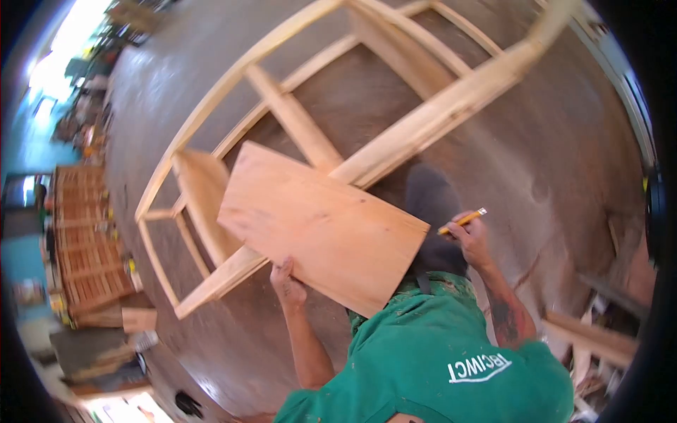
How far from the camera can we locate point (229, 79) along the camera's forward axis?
56.1cm

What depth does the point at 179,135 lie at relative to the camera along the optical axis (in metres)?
0.635

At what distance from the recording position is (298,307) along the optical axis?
467 millimetres

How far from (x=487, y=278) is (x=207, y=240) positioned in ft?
2.544

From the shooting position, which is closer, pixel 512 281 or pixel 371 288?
pixel 371 288

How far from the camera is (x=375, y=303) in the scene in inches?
17.74

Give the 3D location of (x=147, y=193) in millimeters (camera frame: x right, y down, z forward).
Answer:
(-831, -103, 726)

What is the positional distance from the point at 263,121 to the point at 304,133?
0.415m

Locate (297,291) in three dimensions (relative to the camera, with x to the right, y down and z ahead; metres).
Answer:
(-0.076, 0.176, 0.486)

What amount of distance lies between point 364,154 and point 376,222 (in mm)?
151

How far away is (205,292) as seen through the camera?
0.657m

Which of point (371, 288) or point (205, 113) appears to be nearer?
point (371, 288)

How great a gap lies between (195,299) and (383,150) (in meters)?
0.822

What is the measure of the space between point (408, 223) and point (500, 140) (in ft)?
2.053

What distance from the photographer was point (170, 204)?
1.102 m

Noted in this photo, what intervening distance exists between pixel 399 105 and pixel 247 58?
562 mm

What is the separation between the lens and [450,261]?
17.37 inches

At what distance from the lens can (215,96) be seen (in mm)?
583

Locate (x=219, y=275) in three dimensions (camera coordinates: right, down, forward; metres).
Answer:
(-0.359, 0.195, 0.619)

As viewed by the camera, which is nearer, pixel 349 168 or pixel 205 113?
pixel 349 168

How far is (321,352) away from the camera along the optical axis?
16.91 inches
